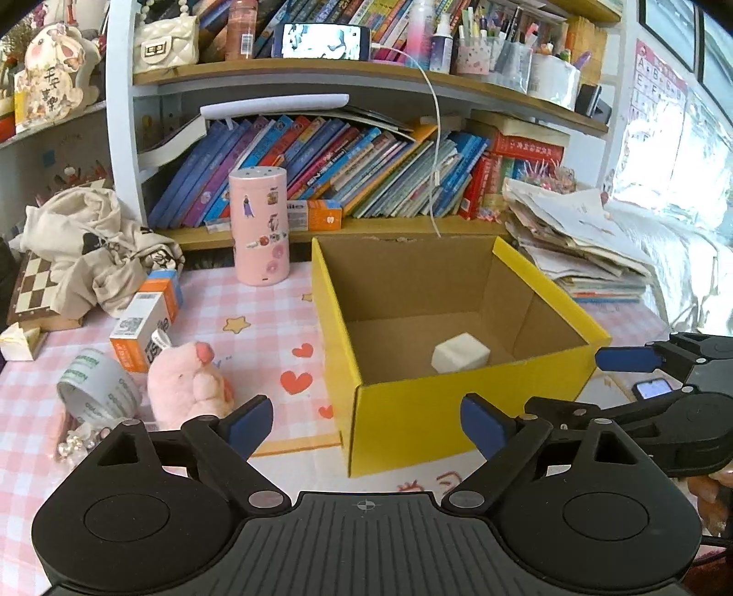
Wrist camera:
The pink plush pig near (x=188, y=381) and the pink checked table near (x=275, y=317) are 19.9 cm apart.
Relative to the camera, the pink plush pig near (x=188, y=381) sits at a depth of 25.0 cm.
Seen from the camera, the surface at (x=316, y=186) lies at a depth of 58.6 cm.
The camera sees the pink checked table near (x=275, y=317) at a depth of 44.0 cm.
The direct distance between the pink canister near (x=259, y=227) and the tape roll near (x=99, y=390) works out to 30.0 cm.
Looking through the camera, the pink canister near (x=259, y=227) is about 44.2 cm away.
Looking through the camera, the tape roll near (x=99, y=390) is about 21.7 cm away.
